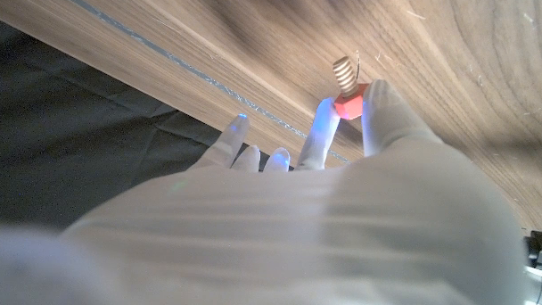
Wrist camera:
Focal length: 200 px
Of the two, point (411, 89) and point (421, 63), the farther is point (411, 89).
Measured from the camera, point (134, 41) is 11.8 inches away.
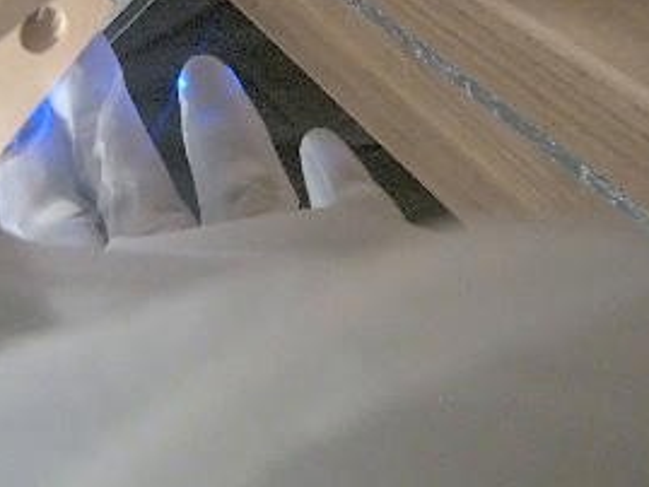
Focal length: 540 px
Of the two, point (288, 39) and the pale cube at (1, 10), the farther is point (288, 39).
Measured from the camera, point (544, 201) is 14.1 inches away.
